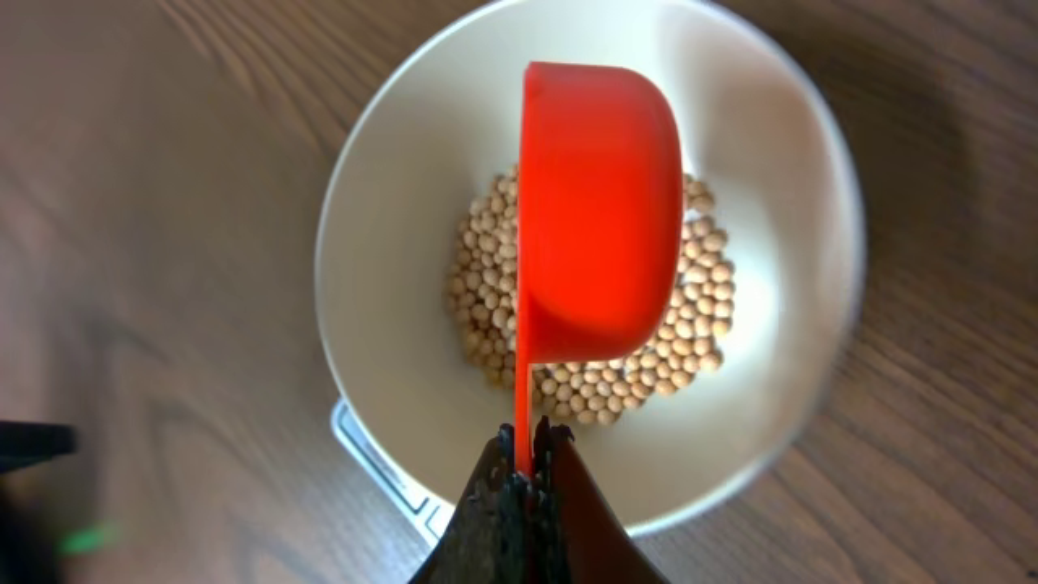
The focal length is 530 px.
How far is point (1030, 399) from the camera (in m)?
0.190
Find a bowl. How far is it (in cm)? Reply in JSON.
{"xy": [686, 448], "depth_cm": 16.5}
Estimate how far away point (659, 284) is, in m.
0.096
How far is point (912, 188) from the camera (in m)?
0.211
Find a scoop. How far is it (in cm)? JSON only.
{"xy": [600, 151], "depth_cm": 9.3}
